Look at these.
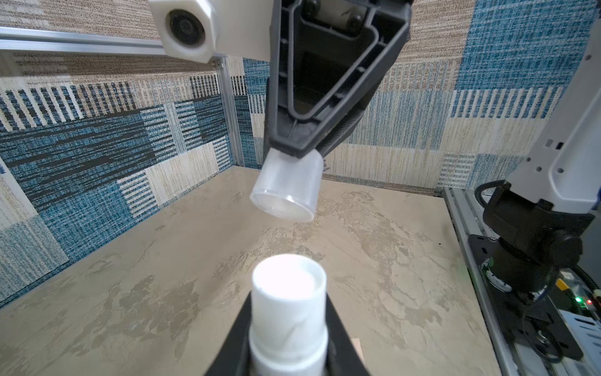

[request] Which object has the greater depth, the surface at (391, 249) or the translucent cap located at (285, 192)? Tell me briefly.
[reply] The surface at (391, 249), I'd say.
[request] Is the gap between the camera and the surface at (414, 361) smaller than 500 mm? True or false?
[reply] true
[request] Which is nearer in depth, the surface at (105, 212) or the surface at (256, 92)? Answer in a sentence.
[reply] The surface at (105, 212) is closer to the camera.
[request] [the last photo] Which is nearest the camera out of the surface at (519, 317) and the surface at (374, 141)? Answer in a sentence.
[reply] The surface at (519, 317) is nearer the lens.
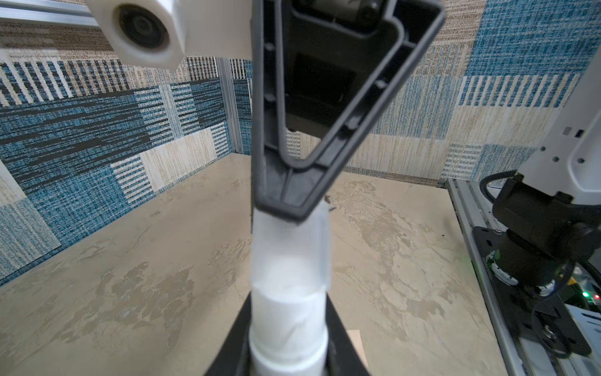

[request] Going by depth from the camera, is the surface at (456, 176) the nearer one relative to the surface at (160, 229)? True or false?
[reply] false
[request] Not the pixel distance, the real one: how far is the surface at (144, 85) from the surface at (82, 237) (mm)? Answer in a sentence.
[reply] My estimate is 369 mm.
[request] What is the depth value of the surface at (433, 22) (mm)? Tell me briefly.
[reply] 68 mm, roughly.
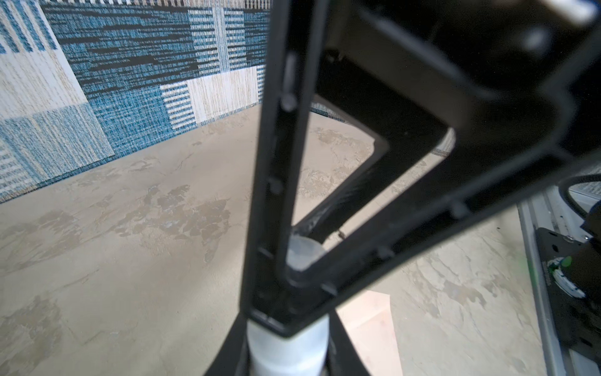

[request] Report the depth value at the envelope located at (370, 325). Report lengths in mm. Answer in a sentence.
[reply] The camera is 239 mm from the envelope located at (370, 325).
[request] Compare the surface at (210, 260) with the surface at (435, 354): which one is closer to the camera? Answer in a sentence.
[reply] The surface at (435, 354) is closer.
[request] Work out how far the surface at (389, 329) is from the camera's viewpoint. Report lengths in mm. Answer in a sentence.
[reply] The camera is 237 mm from the surface at (389, 329).
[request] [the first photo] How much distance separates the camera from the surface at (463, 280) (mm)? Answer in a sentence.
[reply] It's roughly 347 mm from the lens.
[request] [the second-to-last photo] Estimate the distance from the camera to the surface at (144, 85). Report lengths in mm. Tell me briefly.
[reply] 544 mm, roughly.
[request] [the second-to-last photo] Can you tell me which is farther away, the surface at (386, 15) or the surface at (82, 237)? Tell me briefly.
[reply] Farther: the surface at (82, 237)
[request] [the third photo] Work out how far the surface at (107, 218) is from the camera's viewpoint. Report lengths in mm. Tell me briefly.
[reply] Roughly 332 mm.
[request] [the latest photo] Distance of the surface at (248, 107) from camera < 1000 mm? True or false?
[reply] true
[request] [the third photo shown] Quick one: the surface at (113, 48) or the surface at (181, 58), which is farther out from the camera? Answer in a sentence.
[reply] The surface at (181, 58), it's more distant.
